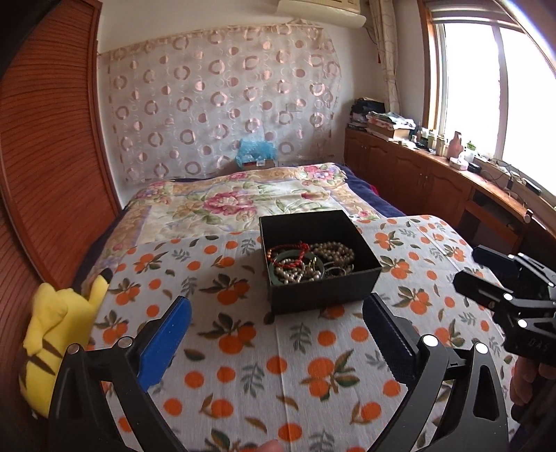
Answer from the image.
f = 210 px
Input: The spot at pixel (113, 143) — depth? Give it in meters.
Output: 1.46 m
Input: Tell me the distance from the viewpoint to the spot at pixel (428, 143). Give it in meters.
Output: 1.33 m
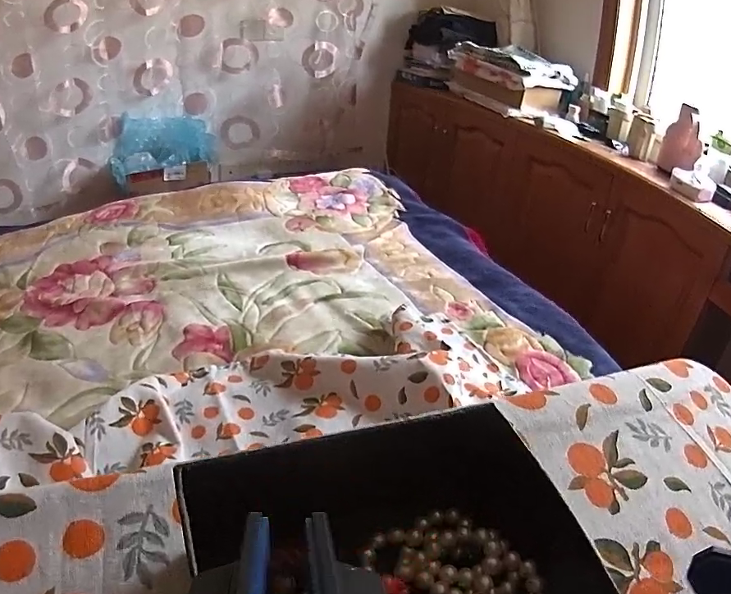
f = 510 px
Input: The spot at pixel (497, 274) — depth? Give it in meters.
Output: 1.06 m
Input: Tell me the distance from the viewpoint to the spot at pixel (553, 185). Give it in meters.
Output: 1.48 m
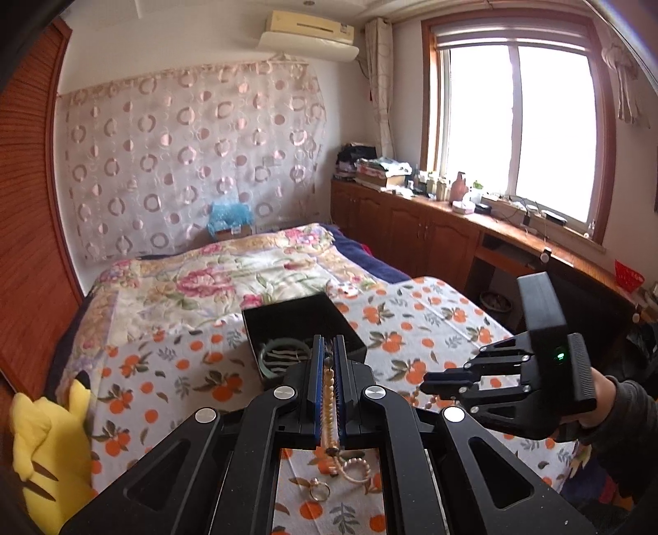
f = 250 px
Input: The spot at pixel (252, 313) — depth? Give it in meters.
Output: 0.34 m
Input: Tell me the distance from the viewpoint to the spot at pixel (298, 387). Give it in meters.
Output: 0.09 m
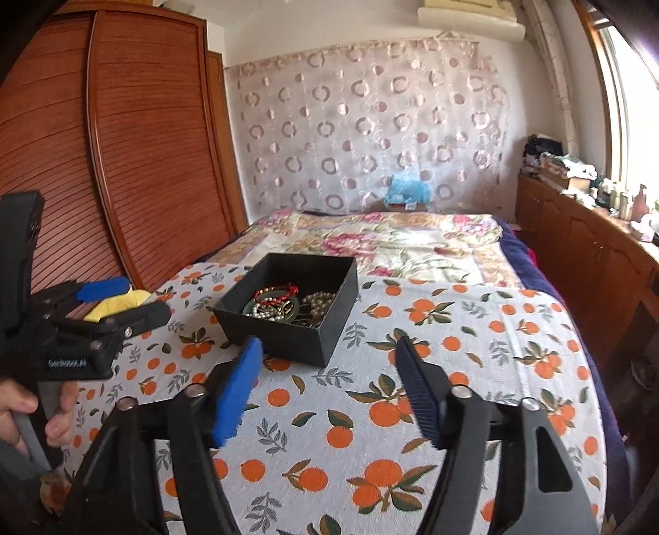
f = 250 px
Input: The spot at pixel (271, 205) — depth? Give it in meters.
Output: 2.27 m
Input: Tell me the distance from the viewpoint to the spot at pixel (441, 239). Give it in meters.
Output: 1.10 m
